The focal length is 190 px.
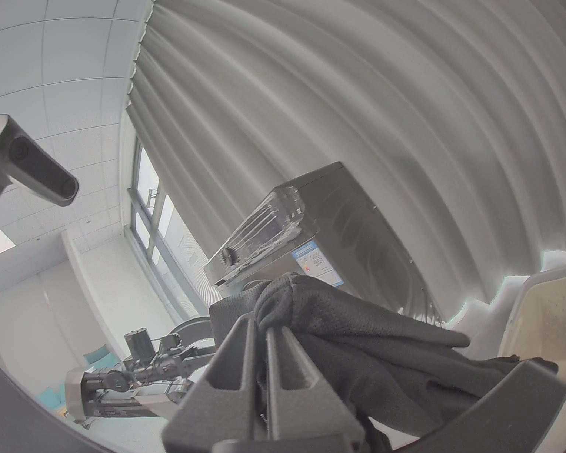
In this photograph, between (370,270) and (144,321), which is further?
(144,321)

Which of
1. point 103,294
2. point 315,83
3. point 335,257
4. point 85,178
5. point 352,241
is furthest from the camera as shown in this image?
point 103,294

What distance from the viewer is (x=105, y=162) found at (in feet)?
6.11

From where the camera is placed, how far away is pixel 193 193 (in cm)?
126.9

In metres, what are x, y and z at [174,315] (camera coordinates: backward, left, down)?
(-3.215, 2.069, 1.774)

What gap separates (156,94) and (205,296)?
2455 millimetres

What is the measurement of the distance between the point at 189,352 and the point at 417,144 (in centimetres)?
86.2

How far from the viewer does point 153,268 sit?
329.1cm

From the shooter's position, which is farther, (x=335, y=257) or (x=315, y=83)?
(x=315, y=83)

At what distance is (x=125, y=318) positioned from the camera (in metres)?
2.69

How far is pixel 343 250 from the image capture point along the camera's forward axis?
1.352 ft

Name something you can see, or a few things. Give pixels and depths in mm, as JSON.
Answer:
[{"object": "curtain", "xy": [386, 78], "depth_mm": 521}]

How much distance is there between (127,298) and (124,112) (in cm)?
326.7

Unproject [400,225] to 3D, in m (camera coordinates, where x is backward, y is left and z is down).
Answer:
(-0.649, -0.426, 0.000)

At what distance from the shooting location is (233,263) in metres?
0.56

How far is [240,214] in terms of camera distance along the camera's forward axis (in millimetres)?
1126

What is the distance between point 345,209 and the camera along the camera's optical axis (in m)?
0.51

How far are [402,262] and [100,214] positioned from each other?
4.09 meters
